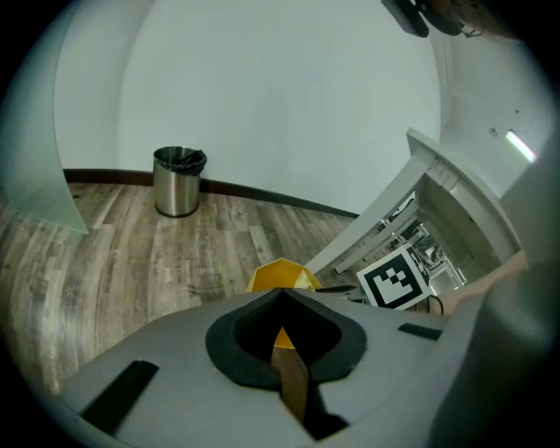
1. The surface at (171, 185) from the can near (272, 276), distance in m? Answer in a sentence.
distance from the surface at (171, 185) to the can near (272, 276) is roughly 0.56 m
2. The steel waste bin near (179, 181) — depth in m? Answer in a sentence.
In this image, the depth of the steel waste bin near (179, 181) is roughly 0.47 m.
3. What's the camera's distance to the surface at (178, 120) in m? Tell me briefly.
The depth of the surface at (178, 120) is 0.46 m.
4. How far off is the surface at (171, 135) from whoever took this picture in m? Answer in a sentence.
Relative to the camera, the surface at (171, 135) sits at a depth of 0.49 m.
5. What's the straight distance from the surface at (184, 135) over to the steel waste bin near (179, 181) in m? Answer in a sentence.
The direct distance between the surface at (184, 135) and the steel waste bin near (179, 181) works out to 0.29 m.
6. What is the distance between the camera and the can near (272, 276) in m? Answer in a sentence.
Looking through the camera, the can near (272, 276) is about 0.37 m away.
